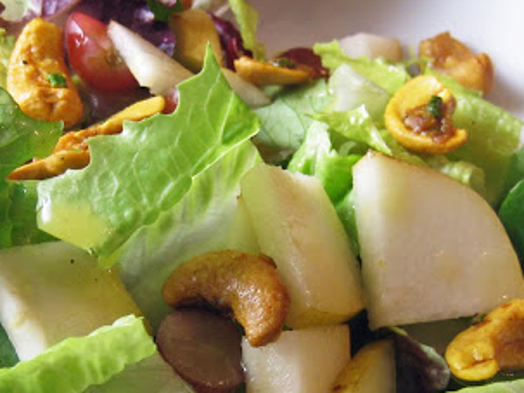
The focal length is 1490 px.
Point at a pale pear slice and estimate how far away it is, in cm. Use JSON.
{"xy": [429, 246], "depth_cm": 26.9}
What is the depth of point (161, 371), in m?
0.26
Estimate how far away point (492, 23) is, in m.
0.34
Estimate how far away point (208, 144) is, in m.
0.26
